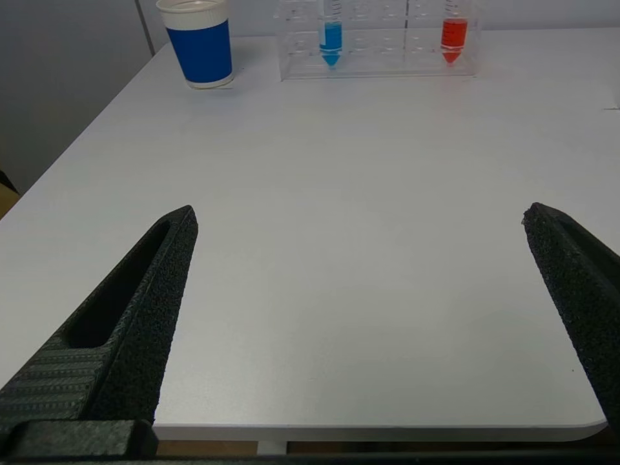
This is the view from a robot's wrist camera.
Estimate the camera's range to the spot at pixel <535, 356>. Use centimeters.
22.2 cm

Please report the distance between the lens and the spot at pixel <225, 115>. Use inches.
17.9 in

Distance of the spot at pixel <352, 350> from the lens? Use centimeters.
23.5 cm

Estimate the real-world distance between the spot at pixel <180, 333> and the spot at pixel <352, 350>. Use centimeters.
10.3 cm

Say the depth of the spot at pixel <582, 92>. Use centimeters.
44.1 cm

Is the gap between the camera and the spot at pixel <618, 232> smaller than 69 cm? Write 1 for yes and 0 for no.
1

